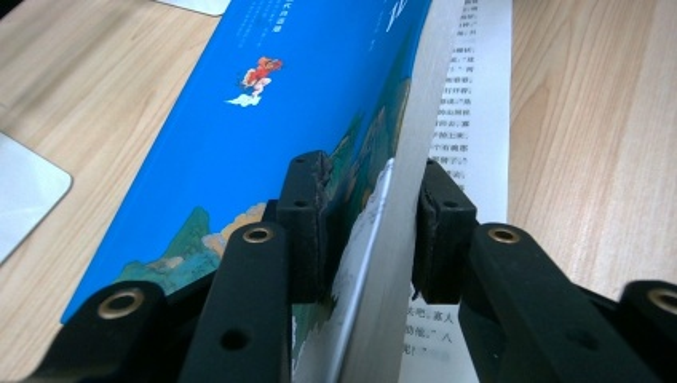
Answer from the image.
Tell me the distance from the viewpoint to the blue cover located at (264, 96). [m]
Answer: I'd estimate 0.179 meters.
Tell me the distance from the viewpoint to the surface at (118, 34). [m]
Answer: I'd estimate 0.283 meters.
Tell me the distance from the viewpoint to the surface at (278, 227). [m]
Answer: I'd estimate 0.077 meters.
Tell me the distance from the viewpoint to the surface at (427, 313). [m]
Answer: I'd estimate 0.136 meters.
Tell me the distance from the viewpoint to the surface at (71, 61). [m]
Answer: I'd estimate 0.279 meters.
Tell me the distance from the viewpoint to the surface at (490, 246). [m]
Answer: I'd estimate 0.070 meters.
